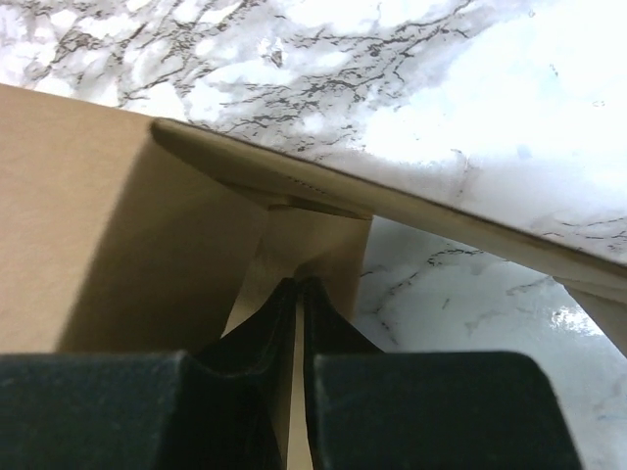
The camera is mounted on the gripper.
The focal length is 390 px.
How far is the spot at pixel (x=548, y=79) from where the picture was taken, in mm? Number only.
114
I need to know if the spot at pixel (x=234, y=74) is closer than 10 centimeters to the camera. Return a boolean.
False
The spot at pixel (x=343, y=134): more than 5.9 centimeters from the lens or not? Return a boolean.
True
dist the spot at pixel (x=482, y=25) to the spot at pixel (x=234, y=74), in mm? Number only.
99
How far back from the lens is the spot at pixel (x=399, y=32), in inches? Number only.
5.2
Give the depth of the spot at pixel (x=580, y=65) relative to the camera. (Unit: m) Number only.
0.110
